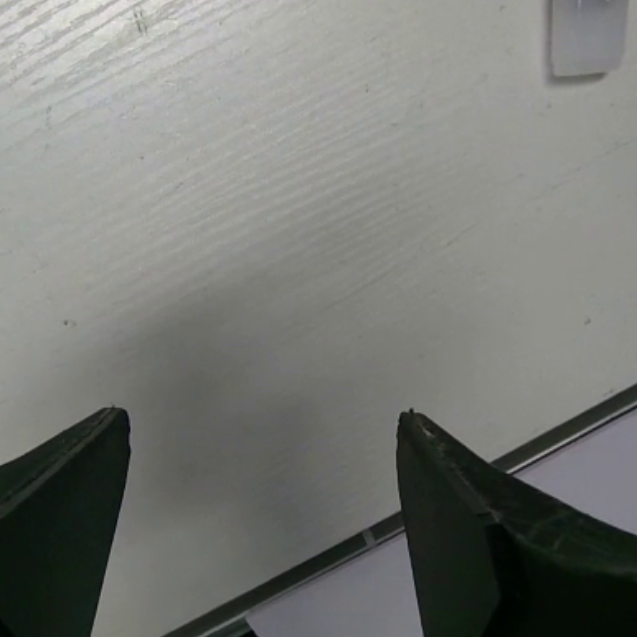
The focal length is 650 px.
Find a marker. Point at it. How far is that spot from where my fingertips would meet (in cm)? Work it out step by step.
Where the fingertips would meet: at (259, 426), depth ≈ 14.9 cm
Marker: at (588, 17), depth ≈ 20.2 cm
Ahead = object depth − fingertip depth = 20.2 − 14.9 = 5.3 cm
Right of the fingertips ≈ 10.2 cm
Down from the fingertips ≈ -12.3 cm
Straight-line distance = √(ahead² + right² + down²) = √(5.3² + 10.2² + (-12.3)²) = 16.8 cm
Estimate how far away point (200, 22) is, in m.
0.198
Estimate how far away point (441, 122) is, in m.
0.218
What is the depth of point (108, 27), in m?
0.195
